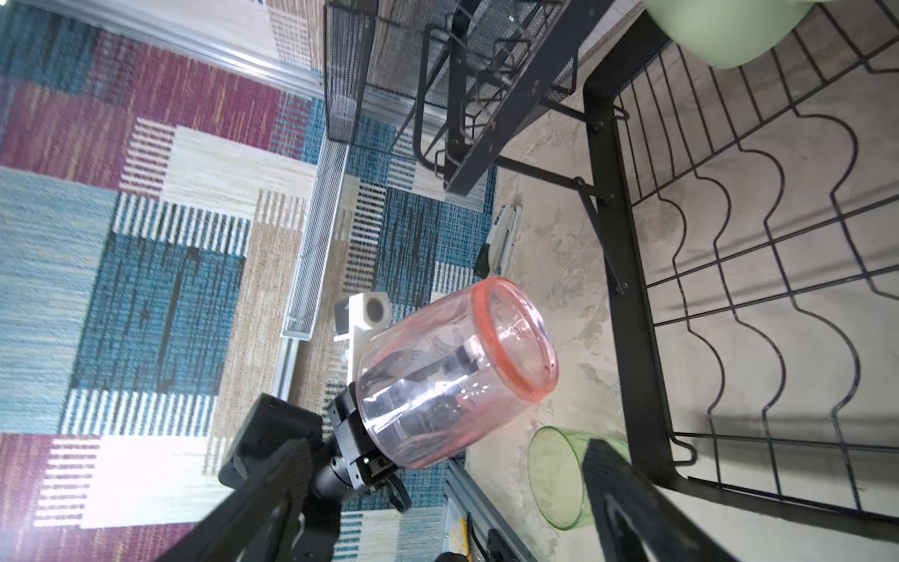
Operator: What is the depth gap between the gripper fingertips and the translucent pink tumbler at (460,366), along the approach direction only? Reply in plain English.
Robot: Estimated 0.057m.
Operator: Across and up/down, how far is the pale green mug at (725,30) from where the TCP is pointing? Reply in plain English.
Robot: Needs 0.220m right and 0.140m up to point at the pale green mug at (725,30).
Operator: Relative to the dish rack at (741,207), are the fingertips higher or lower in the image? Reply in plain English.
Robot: In the image, the fingertips appear lower than the dish rack at (741,207).
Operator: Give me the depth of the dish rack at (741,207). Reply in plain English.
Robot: Somewhere near 0.269m.
